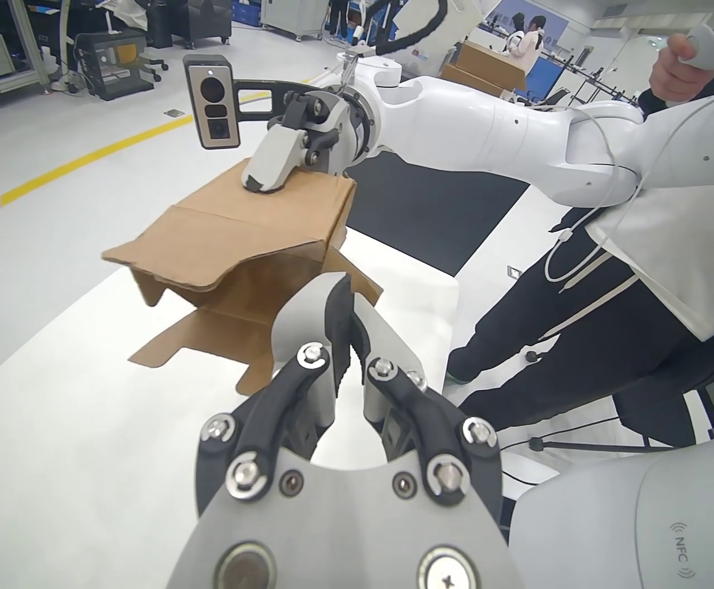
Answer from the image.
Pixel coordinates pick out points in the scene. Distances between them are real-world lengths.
Distance, the spot at pixel 77,245 to the spot at pixel 270,394? Reply in plain English.
Answer:
It comes to 1.684 m.
Distance, the spot at pixel 120,509 to the spot at pixel 545,550? Reply in plain English.
Answer:
It comes to 0.482 m.
Distance, the spot at pixel 121,130 to the spot at pixel 413,205? Reply in plain English.
Answer:
It comes to 2.131 m.
Could you estimate how far the spot at pixel 121,130 is from the camera? Reply in plain English.
Answer:
Looks like 1.755 m.
depth from camera for the spot at pixel 413,205
Reply in plain English.
Answer:
1.114 m or so.
which one is more distant the spot at pixel 545,550 or the spot at pixel 270,394
Reply in plain English.
Answer:
I think the spot at pixel 545,550.
If I'm looking through this camera, how far away is the spot at pixel 438,337? Reply in plain English.
Answer:
Roughly 0.524 m.
